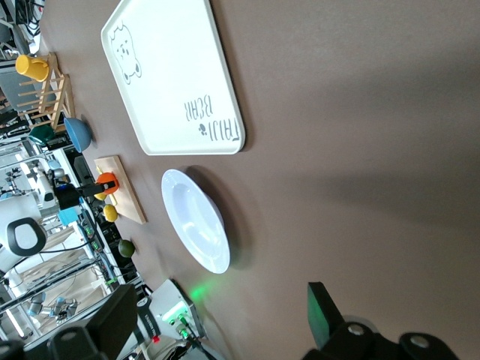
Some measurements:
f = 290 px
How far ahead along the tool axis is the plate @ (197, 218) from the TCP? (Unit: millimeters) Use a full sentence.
Along the tool axis, the plate @ (197, 218) sits beyond the tool tip by 429 mm.
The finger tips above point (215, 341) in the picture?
Yes.
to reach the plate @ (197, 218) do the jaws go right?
no
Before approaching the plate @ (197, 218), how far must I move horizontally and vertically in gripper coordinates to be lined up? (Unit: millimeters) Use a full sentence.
In the tool frame, pointing the fingers straight at the plate @ (197, 218) calls for a shift of 76 mm to the left and 67 mm down.
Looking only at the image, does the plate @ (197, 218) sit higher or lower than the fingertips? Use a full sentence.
The plate @ (197, 218) is higher in the image.
